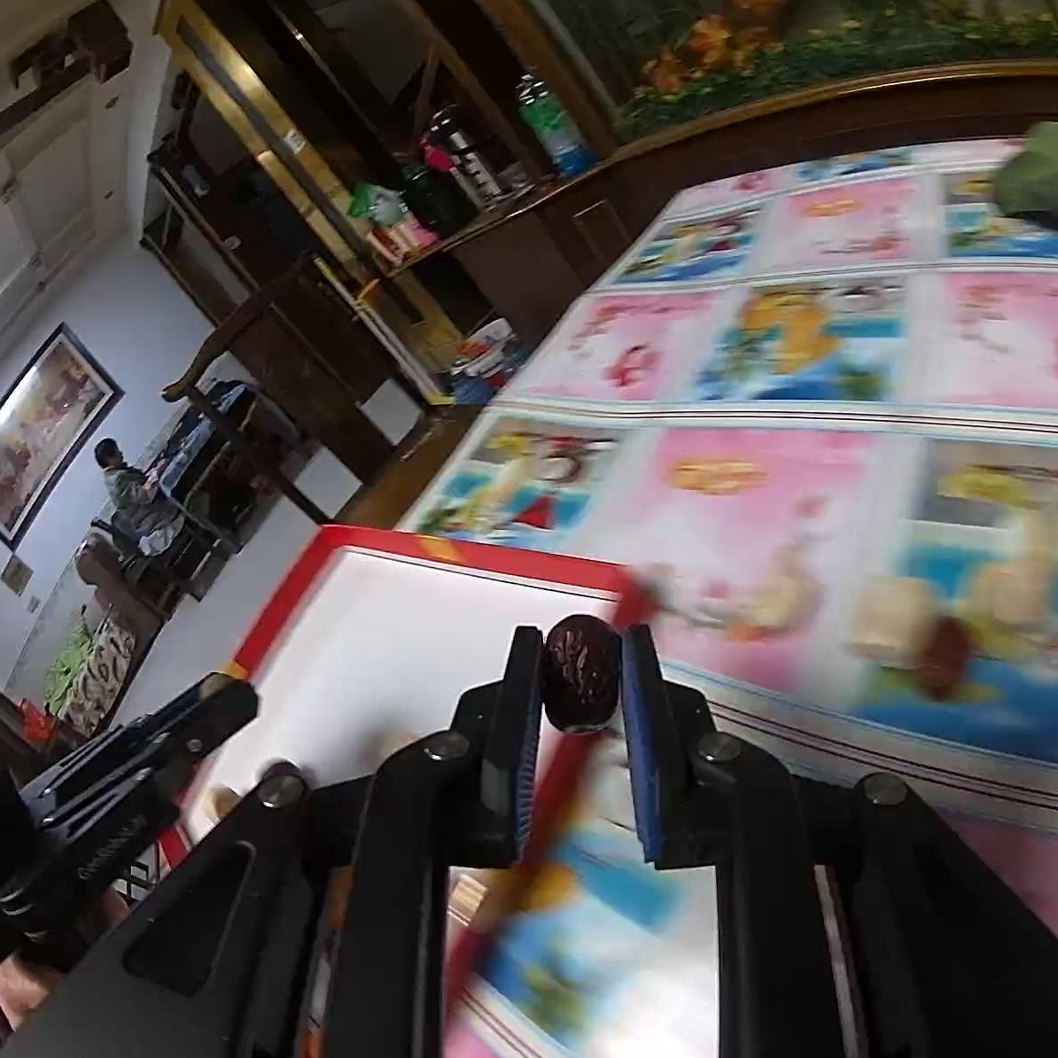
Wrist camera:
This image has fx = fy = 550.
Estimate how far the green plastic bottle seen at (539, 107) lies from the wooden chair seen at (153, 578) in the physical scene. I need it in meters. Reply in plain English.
distance from the wooden chair seen at (153, 578) to the green plastic bottle seen at (539, 107) is roughly 4.006 m
